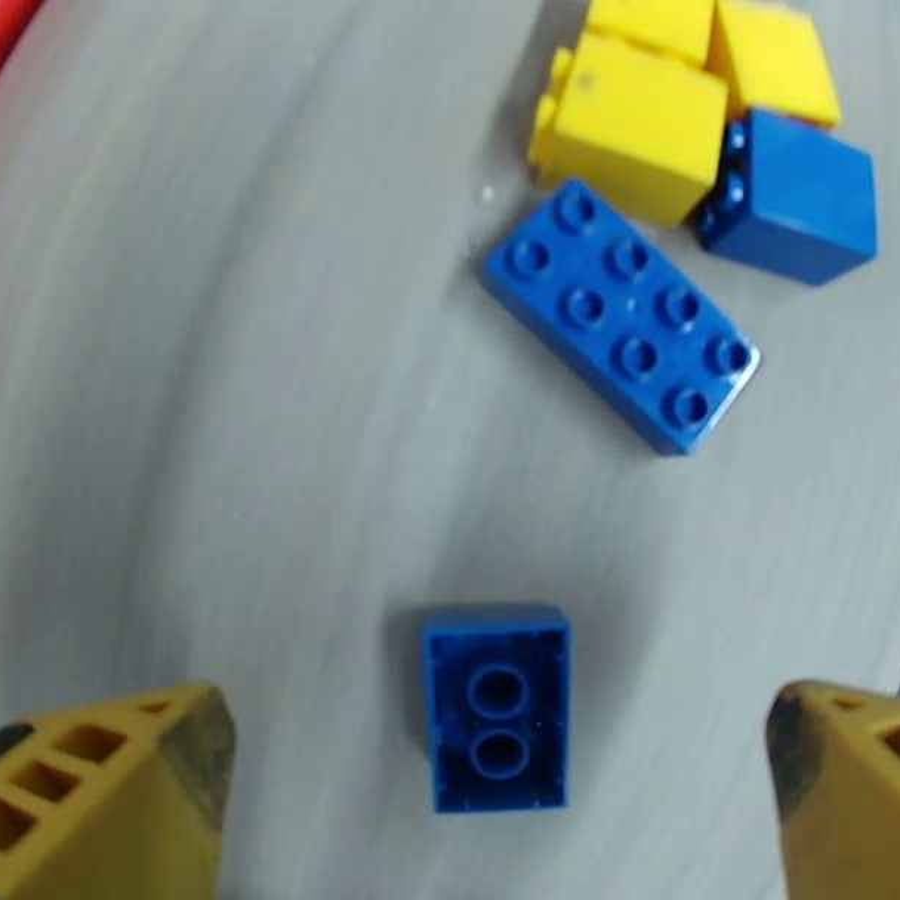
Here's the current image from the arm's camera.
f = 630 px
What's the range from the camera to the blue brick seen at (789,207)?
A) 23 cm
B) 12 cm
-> B) 12 cm
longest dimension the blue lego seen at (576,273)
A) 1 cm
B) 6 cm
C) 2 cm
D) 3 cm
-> B) 6 cm
